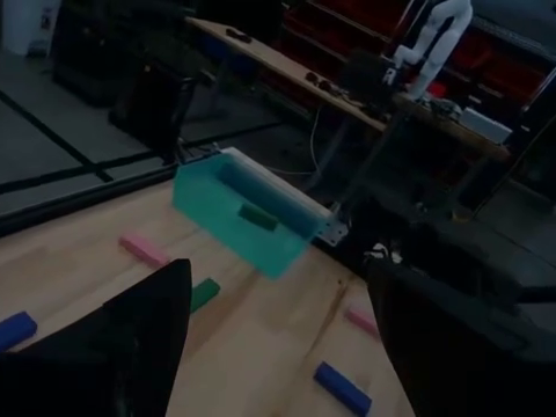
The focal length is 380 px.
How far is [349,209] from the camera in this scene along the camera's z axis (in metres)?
0.855

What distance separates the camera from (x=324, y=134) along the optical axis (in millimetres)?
3222

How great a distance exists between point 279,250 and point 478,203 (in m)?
4.621

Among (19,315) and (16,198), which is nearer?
(19,315)

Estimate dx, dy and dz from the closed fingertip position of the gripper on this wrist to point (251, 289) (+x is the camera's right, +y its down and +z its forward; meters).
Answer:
(-0.042, 0.105, 0.473)

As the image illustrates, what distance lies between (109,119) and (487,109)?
2608mm

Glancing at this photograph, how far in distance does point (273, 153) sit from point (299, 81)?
0.766 m

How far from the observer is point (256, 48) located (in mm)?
3054

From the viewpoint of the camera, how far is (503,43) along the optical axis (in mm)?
3676

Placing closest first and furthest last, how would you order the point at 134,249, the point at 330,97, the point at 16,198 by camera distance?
the point at 134,249 < the point at 16,198 < the point at 330,97

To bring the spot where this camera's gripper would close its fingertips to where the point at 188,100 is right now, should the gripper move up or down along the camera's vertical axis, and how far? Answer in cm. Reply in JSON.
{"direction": "up", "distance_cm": 75.6}

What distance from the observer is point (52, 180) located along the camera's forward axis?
6.054 ft

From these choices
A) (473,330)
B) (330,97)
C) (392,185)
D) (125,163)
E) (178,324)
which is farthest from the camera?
(392,185)

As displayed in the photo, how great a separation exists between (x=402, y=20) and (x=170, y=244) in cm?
361.3

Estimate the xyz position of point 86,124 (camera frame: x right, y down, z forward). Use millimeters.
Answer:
(-1302, -572, 2444)

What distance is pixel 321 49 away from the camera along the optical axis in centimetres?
377.2

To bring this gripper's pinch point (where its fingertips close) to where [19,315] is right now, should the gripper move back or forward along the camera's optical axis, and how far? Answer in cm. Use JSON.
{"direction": "forward", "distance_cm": 25.3}

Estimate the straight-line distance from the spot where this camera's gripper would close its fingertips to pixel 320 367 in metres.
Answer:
0.436

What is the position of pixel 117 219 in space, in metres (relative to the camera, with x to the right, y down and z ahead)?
(-0.253, 0.017, 0.572)

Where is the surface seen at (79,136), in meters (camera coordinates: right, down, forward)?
(-1.264, -0.462, 2.284)

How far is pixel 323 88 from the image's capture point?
2.786m

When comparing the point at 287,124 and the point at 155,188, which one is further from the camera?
the point at 287,124

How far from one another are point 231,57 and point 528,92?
2795 mm

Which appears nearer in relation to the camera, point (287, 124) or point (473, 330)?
point (473, 330)

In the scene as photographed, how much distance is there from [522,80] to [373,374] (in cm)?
405.8

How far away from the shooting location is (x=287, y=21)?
3.878 meters

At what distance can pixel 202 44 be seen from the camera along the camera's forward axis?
147.81 inches
